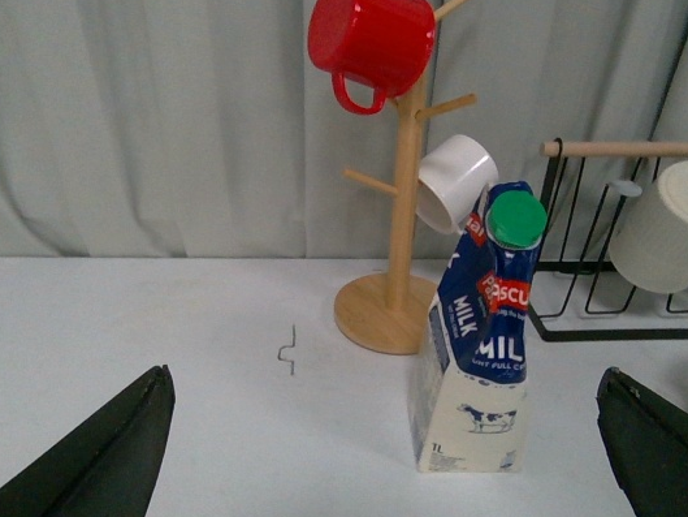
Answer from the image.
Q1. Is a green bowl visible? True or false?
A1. False.

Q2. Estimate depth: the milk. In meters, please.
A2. Roughly 0.300 m.

